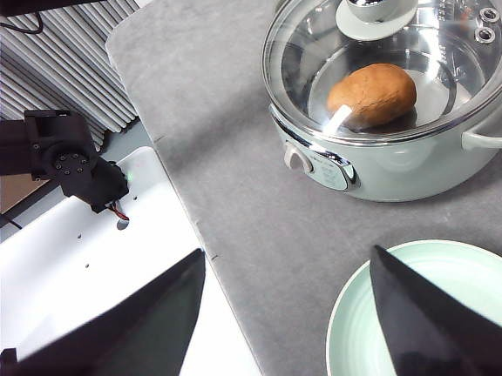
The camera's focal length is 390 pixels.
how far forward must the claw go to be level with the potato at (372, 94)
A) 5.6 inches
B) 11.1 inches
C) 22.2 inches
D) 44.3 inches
B

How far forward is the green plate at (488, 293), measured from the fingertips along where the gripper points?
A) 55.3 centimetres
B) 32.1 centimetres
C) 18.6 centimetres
C

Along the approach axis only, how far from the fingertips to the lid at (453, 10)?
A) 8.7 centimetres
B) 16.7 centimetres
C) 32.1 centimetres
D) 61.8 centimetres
C

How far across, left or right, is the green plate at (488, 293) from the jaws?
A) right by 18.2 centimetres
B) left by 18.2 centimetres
A

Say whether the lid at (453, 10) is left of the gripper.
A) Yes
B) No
B

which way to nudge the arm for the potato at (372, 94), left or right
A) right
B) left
A

